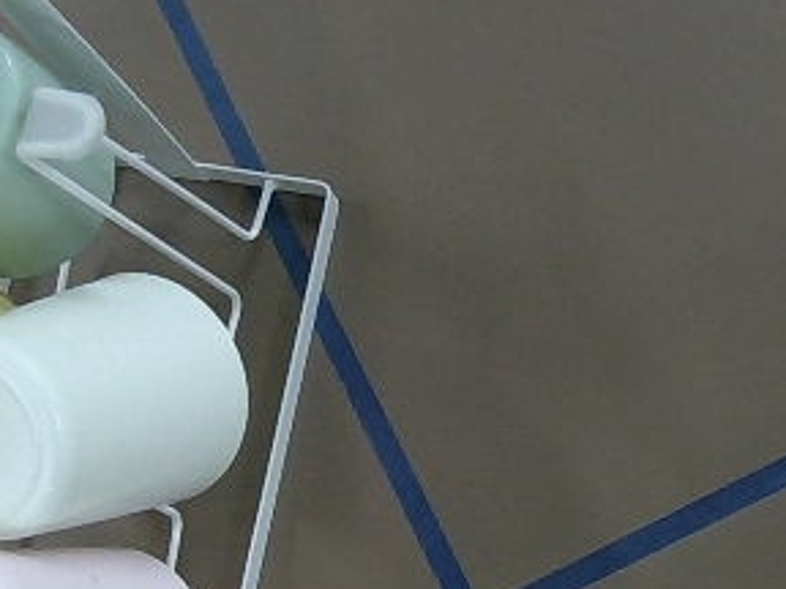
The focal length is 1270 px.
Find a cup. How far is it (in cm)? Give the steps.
Pixel: (77, 407)
Edge pixels: (35, 304), (106, 516)
Size in the image = sqrt((106 - 35)^2 + (516 - 304)^2) = 224 px
Physical size ≈ 6.2 cm
Depth = focal length * physical size / size in the image = 1270 * 6.2 / 224 = 35.2 cm
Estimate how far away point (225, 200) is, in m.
0.504
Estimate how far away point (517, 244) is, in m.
0.480
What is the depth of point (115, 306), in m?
0.370
